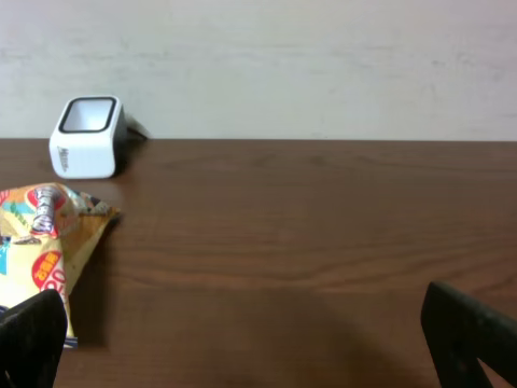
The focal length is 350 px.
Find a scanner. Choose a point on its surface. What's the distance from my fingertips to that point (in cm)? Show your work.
Where the fingertips would meet: at (237, 321), depth ≈ 9.5 cm
Scanner: at (87, 137), depth ≈ 47.4 cm
Forward = object depth − fingertip depth = 47.4 − 9.5 = 37.9 cm
Right of the fingertips ≈ -20.4 cm
Down from the fingertips ≈ -11.0 cm
Total distance = √(forward² + right² + down²) = √(37.9² + (-20.4)² + (-11.0)²) = 44.4 cm
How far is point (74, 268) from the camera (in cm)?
28.6
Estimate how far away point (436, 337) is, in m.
0.09
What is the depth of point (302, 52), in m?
0.54
